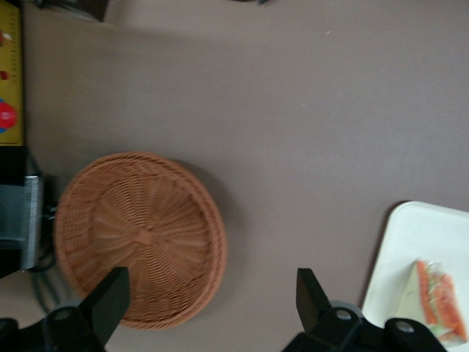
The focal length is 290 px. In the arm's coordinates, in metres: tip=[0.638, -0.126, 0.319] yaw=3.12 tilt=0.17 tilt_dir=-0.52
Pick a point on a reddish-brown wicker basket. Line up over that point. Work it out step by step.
Reddish-brown wicker basket: pixel (139, 237)
Where the gripper would land: (256, 195)
Error right in the image ≈ -0.201 m
Error up in the image ≈ -0.073 m
Image right, in the arm's axes = (cos(yaw), sin(yaw)) = (cos(3.12), sin(3.12)) = (-1.000, 0.022)
Image up, in the arm's axes = (-sin(yaw), cos(yaw)) = (-0.022, -1.000)
Move = error right × image right + error up × image up = -0.201 × (-1.000, 0.022) + (-0.073) × (-0.022, -1.000) = (0.203, 0.069) m
Target = tip + move = (0.638, -0.126) + (0.203, 0.069) = (0.841, -0.057) m
Length of the move = √(0.203² + 0.069²) = 0.214 m
Already lined up (within 0.02 m)? 0.214 ≥ 0.02, so no
